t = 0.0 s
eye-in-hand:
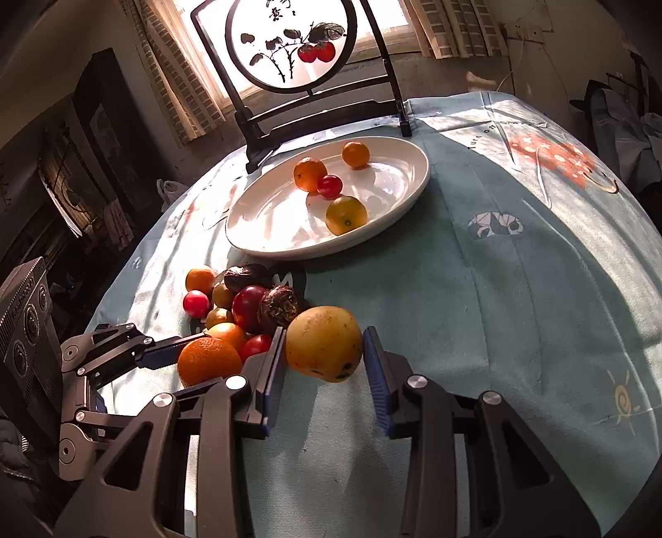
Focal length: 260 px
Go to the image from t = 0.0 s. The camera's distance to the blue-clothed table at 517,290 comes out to 0.137 metres.
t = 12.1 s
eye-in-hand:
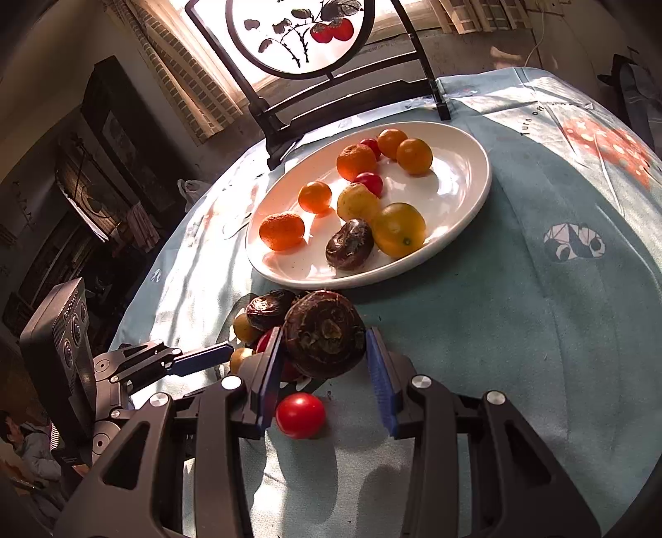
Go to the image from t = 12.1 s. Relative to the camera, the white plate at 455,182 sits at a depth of 0.202 metres.
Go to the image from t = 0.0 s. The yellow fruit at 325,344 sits 0.107 metres from the camera.
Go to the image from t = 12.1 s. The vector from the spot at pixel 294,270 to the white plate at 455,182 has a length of 0.169 metres.
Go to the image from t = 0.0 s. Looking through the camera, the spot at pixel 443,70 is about 0.719 metres away.
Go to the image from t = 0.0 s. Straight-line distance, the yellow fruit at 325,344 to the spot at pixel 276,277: 0.151 metres.
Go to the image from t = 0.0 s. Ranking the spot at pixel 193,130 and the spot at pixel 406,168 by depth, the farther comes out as the spot at pixel 193,130.
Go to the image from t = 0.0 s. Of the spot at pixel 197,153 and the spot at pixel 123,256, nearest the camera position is the spot at pixel 197,153.
